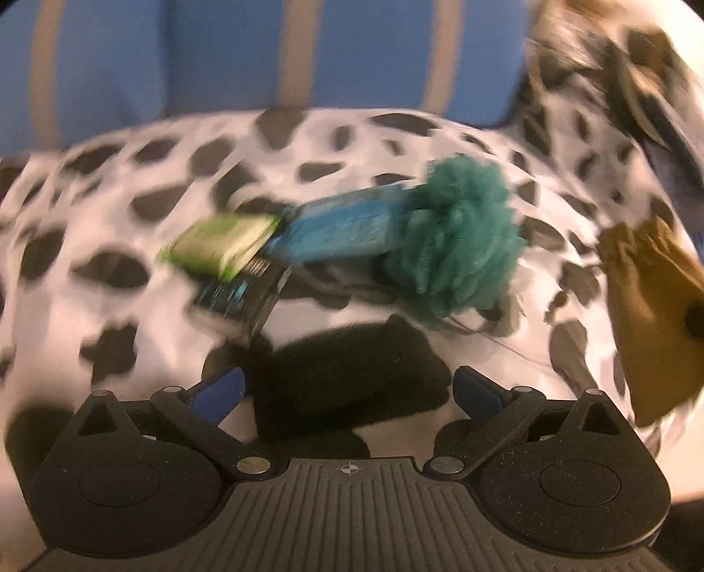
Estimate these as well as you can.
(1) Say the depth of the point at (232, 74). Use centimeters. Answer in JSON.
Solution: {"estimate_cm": 35}
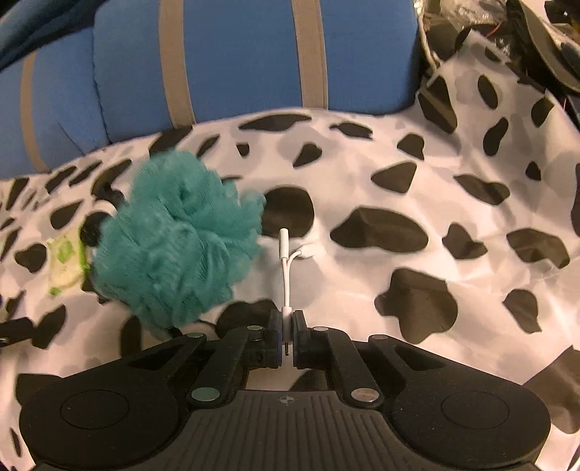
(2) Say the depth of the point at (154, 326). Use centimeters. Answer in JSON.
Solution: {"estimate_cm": 18}
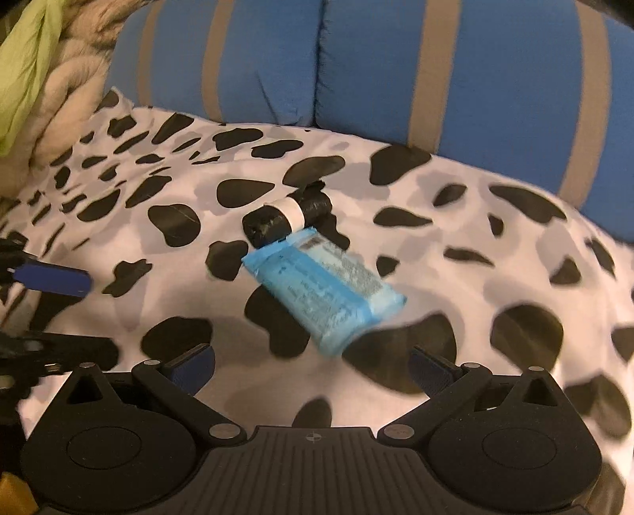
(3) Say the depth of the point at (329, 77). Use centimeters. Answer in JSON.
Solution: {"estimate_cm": 38}
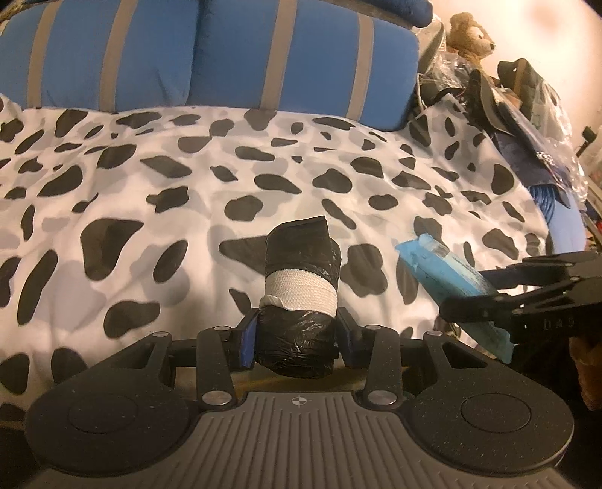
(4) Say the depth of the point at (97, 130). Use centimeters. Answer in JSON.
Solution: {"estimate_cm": 44}
